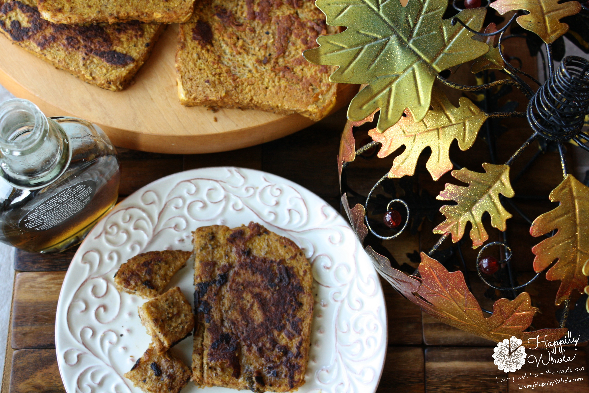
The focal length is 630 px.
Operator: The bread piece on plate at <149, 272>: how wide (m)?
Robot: 0.031 m
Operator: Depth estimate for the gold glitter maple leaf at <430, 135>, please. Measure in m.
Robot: 0.335 m
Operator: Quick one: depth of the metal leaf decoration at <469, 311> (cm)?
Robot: 34.6 cm
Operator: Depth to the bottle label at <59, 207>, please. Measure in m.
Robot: 0.433 m
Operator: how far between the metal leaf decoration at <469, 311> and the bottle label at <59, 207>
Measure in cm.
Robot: 27.7 cm
